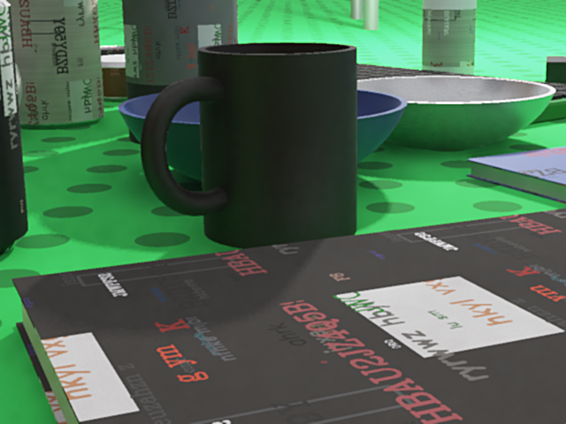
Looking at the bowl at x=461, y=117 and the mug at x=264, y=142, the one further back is the bowl.
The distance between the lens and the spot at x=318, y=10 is 262 centimeters.
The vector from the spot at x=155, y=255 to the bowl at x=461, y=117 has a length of 25 centimeters.
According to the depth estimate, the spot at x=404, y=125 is 59 centimeters from the camera.
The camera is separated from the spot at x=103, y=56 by 89 centimeters.
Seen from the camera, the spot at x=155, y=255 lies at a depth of 40 centimeters.
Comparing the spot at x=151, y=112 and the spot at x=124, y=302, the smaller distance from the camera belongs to the spot at x=124, y=302.
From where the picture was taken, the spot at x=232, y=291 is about 30 centimeters away.
